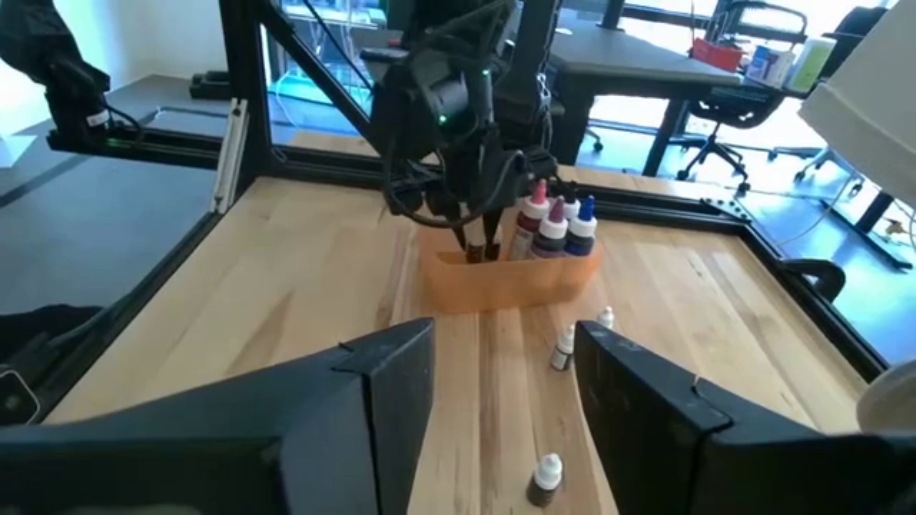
**Question:** Can you tell which is nearer the fingertips, the orange tray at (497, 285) or the small bottle at (548, 472)?
**Answer:** The small bottle.

